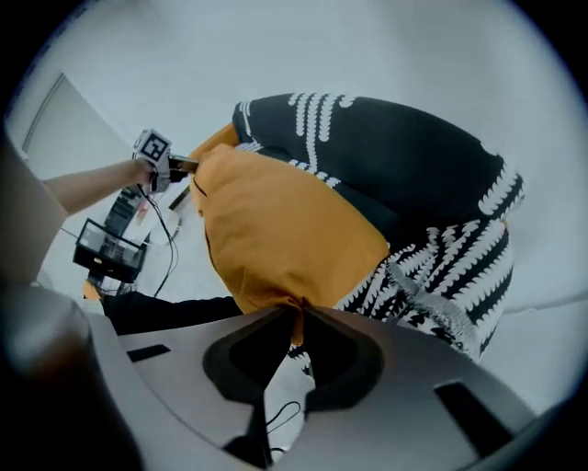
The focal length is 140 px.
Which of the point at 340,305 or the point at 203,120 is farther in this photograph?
the point at 203,120

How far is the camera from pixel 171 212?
1.28m

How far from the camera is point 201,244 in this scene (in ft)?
3.60

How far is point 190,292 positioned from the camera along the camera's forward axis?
3.028 ft

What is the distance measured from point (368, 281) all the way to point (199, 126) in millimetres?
2111

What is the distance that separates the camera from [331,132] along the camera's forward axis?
0.39 m

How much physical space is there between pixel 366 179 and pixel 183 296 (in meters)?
1.47

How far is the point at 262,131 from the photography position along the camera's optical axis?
0.70 m

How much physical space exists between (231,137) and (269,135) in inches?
20.82

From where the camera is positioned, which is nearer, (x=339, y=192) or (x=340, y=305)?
(x=340, y=305)

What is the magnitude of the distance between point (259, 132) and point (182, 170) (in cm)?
64.8

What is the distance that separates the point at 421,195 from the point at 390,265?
0.668ft

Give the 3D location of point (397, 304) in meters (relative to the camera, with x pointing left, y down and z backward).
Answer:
(-0.237, 0.159, -0.264)

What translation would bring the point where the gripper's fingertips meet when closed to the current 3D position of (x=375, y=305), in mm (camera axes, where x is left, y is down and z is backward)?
(-192, 111, -174)

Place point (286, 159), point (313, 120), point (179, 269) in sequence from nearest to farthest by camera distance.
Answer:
point (313, 120) < point (286, 159) < point (179, 269)

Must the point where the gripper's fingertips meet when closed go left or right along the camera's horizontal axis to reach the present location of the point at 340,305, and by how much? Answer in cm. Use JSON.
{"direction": "right", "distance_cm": 11.5}

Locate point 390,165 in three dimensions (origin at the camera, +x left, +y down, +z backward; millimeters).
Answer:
(-255, -194, -311)

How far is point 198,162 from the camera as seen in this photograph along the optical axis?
309 millimetres

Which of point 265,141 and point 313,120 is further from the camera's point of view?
point 265,141

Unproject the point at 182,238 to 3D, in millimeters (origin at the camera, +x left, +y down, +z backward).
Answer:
(1219, 27, -1237)

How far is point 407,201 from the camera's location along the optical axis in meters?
0.33

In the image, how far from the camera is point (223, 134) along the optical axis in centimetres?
89.1

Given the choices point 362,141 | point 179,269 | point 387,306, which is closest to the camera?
point 387,306

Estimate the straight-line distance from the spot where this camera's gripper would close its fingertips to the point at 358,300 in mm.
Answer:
272

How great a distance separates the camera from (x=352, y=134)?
0.34 meters

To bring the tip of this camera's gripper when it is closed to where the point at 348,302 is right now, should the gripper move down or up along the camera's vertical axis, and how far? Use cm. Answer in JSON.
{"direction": "down", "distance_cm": 10.9}

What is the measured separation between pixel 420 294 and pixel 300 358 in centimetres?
33.3
